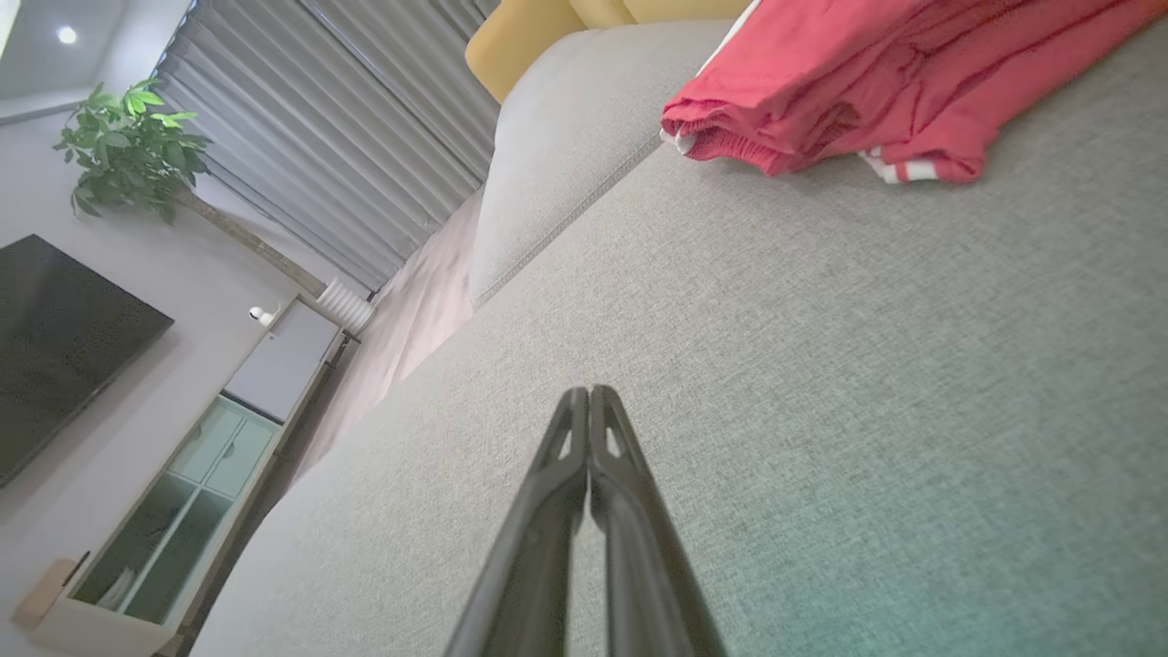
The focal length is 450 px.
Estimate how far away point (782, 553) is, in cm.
13.5
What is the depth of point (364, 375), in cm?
242.7
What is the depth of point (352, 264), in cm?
386.7
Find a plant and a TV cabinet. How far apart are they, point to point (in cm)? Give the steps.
Plant: pixel (129, 155), depth ~ 244.2 cm
TV cabinet: pixel (191, 474), depth ~ 182.7 cm
Gap across the image ~ 191.9 cm
Depth gap = 244.2 - 182.7 = 61.5 cm
Straight-line distance = sqrt(gap across the image**2 + depth gap**2) = sqrt(191.9**2 + 61.5**2) = 201.5 cm
